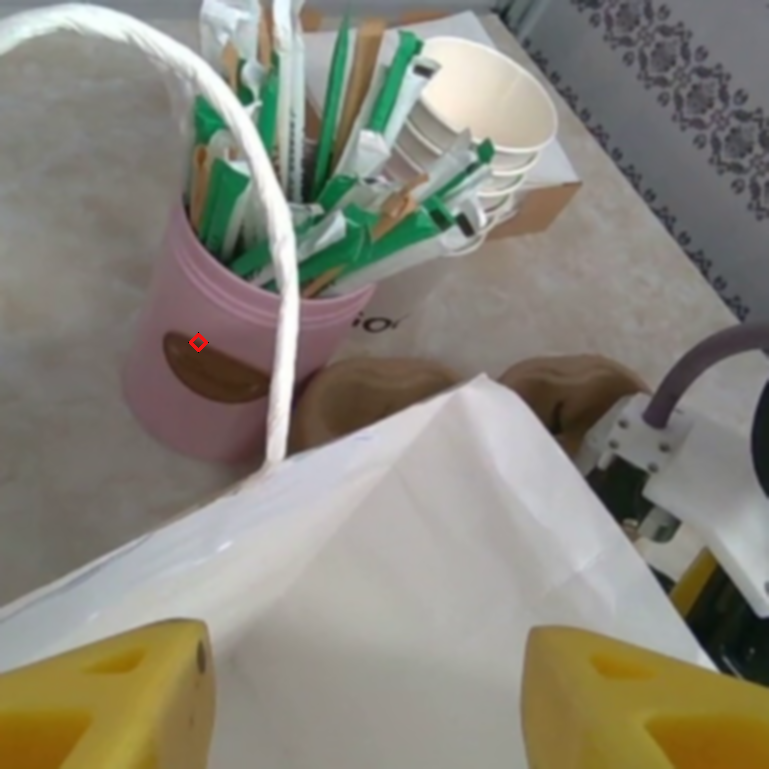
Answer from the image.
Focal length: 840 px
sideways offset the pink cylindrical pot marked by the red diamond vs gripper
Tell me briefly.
80mm to the left, approximately.
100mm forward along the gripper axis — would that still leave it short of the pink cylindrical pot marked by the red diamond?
Yes
